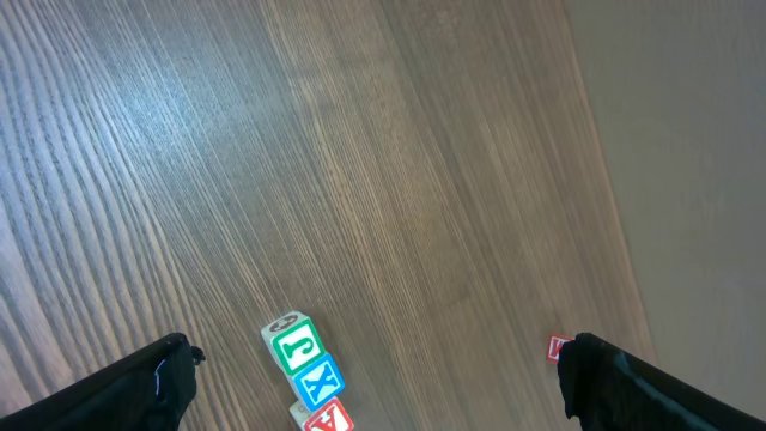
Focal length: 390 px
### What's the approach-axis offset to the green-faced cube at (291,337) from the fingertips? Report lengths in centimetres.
About 12.5 cm.

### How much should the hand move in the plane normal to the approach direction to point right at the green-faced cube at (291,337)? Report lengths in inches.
Left by 2.4 in, then down by 4.4 in.

